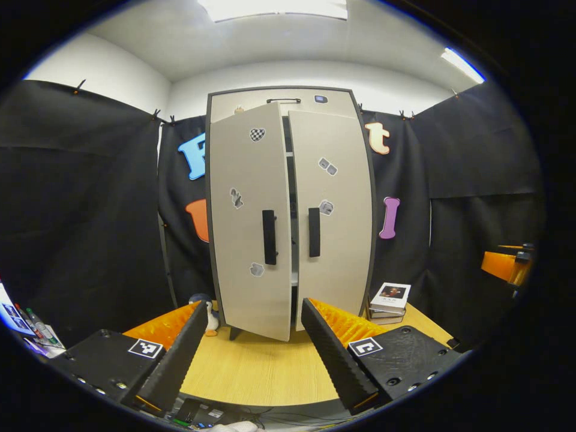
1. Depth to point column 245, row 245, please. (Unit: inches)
about 18.7 inches
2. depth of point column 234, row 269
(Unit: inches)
about 19.6 inches
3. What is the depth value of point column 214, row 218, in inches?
about 20.4 inches
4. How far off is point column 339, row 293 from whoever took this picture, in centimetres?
about 54.7 centimetres
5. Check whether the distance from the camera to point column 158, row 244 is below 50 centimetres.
no
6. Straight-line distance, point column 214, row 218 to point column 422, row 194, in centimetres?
about 130.8 centimetres
